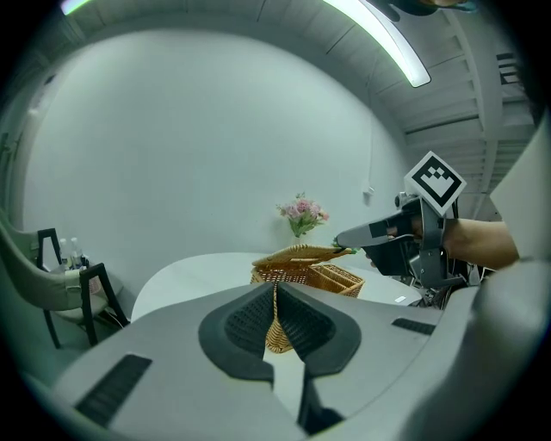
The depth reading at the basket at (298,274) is 13.2in.
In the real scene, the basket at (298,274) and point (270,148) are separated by 24.0in, point to point.
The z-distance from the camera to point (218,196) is 22.7in.
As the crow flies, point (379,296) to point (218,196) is 33.6in.
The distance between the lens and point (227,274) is 14.2in.
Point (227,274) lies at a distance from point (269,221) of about 14.5in.
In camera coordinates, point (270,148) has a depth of 25.1in.
